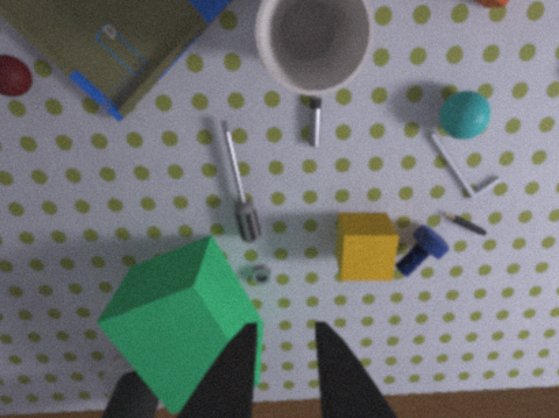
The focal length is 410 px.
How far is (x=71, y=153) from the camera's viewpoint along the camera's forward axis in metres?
0.404

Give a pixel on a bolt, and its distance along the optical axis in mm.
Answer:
[423, 249], 415 mm

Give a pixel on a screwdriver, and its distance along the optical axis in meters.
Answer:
[243, 203], 0.407 meters

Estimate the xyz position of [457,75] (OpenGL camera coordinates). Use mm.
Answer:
(161, 121, -369)

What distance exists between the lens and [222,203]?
42.4cm

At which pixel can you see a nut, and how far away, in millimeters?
(261, 279), 454 millimeters

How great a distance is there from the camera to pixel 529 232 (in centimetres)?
43.3

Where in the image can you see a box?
[179, 317]

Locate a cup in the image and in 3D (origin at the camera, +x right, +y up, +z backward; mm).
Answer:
(315,30), at (31, 151, -353)

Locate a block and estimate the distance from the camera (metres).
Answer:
[366, 247], 0.384 metres

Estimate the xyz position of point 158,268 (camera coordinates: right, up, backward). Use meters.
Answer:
(-0.119, -0.060, -0.416)

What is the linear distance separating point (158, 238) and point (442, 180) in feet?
0.981

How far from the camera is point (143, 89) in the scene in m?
0.368

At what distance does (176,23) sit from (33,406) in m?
0.507

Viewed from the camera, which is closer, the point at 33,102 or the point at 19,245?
the point at 33,102

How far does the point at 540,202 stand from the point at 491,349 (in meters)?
0.202

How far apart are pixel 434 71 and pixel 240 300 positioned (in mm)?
295

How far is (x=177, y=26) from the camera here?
1.164 feet

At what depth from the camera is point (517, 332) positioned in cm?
49.0

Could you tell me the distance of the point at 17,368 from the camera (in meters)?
0.517

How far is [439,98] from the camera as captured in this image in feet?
1.239
